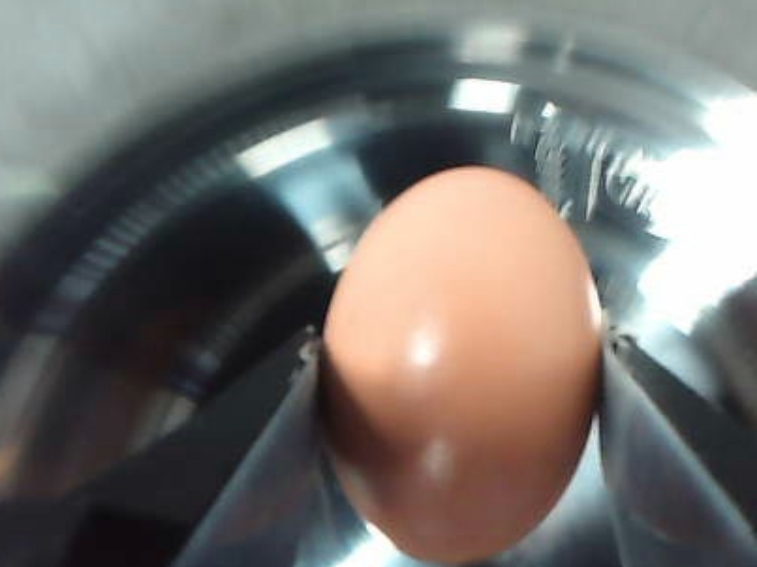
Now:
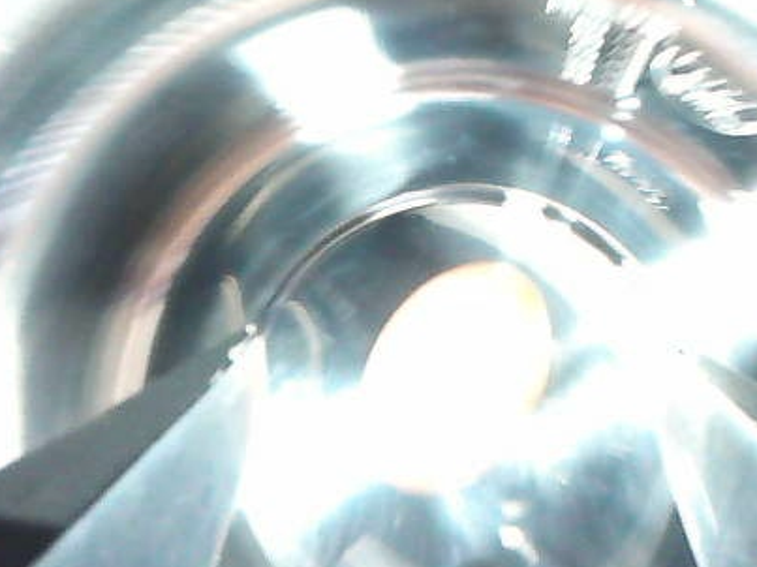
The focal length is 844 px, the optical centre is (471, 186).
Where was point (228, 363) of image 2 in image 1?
on the gripper
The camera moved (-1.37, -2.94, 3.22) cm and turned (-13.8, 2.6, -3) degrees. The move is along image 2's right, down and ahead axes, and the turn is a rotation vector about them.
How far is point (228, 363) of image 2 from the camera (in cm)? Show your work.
Same point in image 1: it moves with the camera, so can't triangulate
Depth: about 10.9 cm
